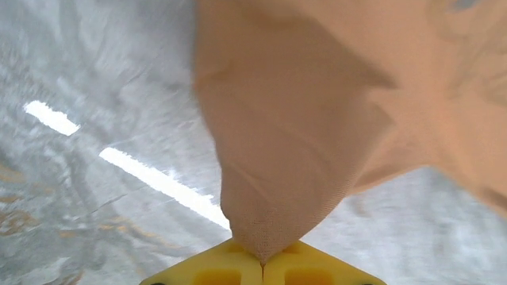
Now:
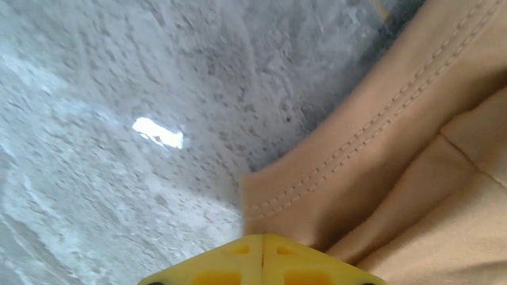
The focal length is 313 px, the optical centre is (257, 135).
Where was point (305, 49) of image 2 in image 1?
out of view
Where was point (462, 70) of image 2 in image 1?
out of view
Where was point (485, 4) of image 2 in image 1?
out of view
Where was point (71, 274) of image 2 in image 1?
out of view
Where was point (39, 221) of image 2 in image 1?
out of view
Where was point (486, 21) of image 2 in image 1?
out of view
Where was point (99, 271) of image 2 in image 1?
out of view
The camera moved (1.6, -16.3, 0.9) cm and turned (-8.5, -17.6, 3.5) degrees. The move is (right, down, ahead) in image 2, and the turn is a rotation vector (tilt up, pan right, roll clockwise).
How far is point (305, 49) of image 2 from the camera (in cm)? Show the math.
Match in image 1: out of view, so can't triangulate
Estimated depth ~ 7.8 cm
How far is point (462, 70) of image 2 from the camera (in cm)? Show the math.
Match in image 1: out of view, so can't triangulate
Estimated depth ~ 7.5 cm
